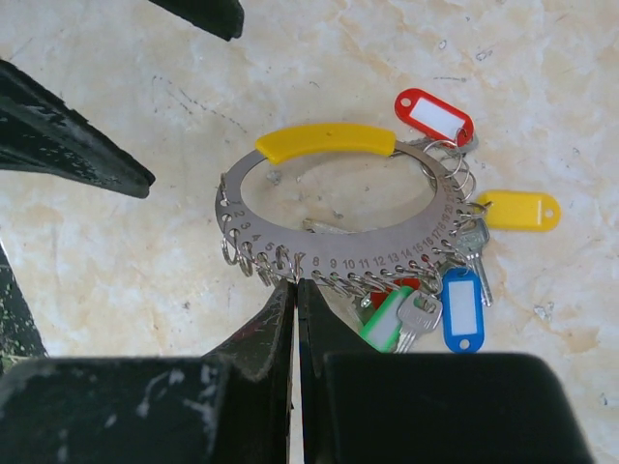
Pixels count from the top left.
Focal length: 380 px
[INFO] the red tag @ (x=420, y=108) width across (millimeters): 21
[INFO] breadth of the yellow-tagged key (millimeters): 22
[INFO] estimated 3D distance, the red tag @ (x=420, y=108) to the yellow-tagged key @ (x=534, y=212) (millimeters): 88
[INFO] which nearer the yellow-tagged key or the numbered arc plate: numbered arc plate
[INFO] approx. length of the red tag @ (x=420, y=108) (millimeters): 50
